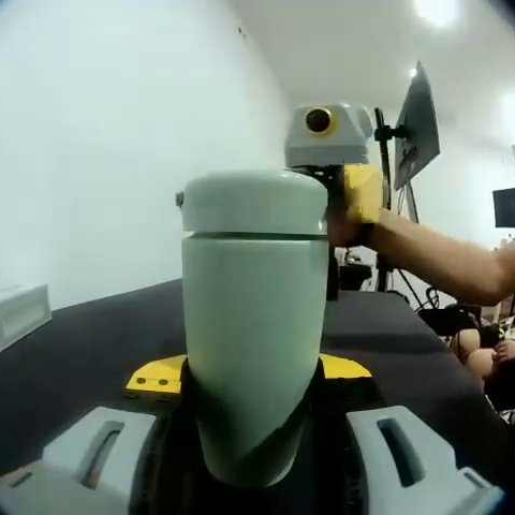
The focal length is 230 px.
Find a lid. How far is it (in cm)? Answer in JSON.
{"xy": [259, 201], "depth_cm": 6.5}
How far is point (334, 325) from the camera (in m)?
0.348
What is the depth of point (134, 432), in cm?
4.8
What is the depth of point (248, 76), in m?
1.126
